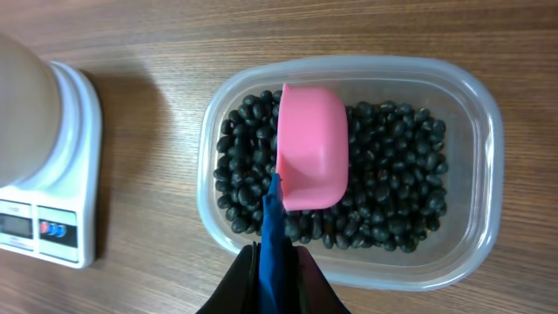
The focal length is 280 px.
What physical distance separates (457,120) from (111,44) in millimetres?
343

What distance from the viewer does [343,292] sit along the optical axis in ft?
0.702

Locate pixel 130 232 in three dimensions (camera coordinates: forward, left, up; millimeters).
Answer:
(289, 150, -78)

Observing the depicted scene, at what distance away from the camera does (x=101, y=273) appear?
300 mm

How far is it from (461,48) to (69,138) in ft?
1.146

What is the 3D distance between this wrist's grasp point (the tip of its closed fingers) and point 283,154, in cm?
5.9

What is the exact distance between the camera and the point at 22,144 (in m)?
0.240

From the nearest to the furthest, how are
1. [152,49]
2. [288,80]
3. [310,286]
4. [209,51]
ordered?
[310,286] < [288,80] < [209,51] < [152,49]

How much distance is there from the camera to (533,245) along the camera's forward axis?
17.6cm

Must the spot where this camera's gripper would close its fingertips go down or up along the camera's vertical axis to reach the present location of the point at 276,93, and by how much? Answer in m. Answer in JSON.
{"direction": "up", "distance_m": 0.073}

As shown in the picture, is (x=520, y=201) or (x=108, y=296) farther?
(x=108, y=296)

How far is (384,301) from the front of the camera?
203mm

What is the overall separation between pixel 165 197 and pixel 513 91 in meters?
0.292

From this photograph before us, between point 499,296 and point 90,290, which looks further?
point 90,290

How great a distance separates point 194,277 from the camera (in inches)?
10.21

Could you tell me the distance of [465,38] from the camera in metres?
0.195

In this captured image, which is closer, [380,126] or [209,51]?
[380,126]

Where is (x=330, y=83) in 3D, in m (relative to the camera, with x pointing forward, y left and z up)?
(0.164, -0.032, 0.043)

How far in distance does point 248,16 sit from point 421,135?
181 mm

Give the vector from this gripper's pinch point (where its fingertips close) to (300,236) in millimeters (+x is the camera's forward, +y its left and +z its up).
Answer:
(77, -15, -14)

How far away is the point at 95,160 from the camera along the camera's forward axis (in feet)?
0.971

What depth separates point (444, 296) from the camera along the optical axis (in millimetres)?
191

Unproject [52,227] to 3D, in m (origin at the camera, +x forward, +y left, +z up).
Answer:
(0.301, 0.241, -0.076)

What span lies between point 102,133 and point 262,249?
0.997ft

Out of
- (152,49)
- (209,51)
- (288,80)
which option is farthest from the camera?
(152,49)

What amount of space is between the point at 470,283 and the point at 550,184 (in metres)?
0.079

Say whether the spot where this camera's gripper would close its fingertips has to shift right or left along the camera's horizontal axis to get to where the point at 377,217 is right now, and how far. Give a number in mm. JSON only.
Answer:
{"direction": "right", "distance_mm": 61}
